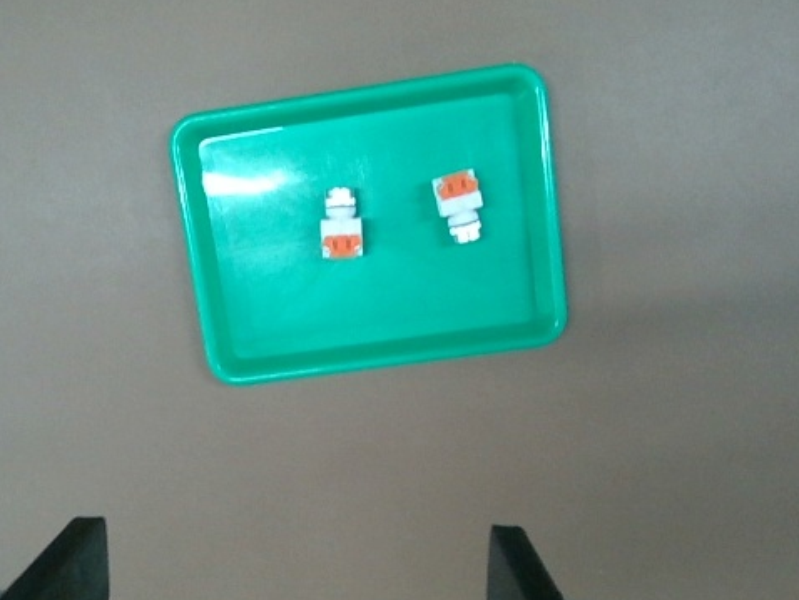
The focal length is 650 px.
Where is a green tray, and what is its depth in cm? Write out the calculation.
Pixel: (288, 311)
Endpoints: (189, 257), (556, 199)
Span in pixels = sqrt((556 - 189)**2 + (257 - 199)**2) = 372 px
Actual span ~ 33.5 cm
Depth = focal length * actual span / span in pixels = 650 * 33.5 / 372 = 58.5 cm
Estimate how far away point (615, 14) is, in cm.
57.0
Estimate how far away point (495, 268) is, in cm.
61.0
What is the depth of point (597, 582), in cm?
66.0
